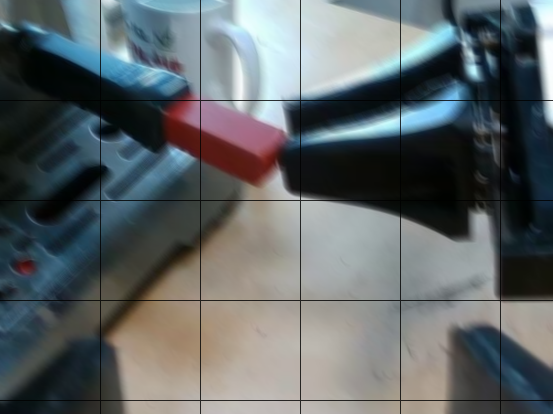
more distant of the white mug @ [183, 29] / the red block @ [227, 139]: white mug
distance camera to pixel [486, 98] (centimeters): 23
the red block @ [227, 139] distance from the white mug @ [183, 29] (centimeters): 23
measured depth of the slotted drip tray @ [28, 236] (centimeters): 35
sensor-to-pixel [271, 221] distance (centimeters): 45
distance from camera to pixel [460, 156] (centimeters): 22
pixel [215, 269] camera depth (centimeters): 41
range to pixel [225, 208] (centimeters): 44
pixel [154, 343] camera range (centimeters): 37
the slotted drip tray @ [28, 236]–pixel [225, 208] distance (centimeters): 13
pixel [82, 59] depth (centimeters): 28
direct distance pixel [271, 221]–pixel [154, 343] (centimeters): 12
